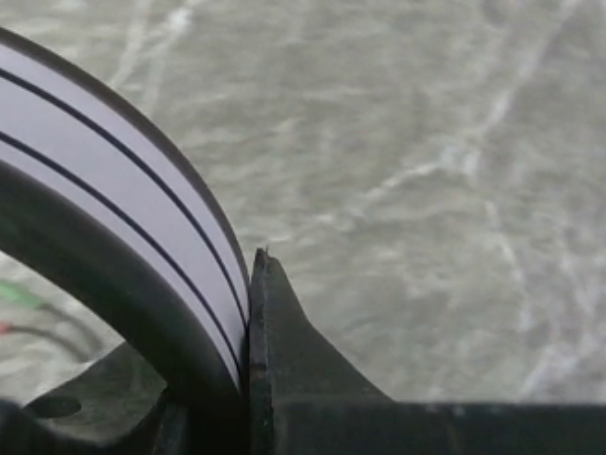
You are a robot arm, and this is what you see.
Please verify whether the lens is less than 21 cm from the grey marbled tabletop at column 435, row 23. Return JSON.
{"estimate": false}
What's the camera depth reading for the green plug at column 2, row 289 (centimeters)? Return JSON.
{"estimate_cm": 46.8}
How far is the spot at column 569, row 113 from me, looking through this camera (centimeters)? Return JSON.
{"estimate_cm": 48.4}
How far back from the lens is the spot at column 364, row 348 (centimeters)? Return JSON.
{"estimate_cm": 46.9}
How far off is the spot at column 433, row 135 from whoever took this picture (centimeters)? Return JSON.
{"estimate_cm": 48.1}
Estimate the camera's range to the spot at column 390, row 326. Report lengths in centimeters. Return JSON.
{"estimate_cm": 47.0}
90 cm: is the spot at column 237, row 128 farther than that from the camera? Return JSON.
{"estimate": false}
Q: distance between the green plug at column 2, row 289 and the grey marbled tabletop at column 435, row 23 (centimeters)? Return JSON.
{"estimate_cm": 33.7}
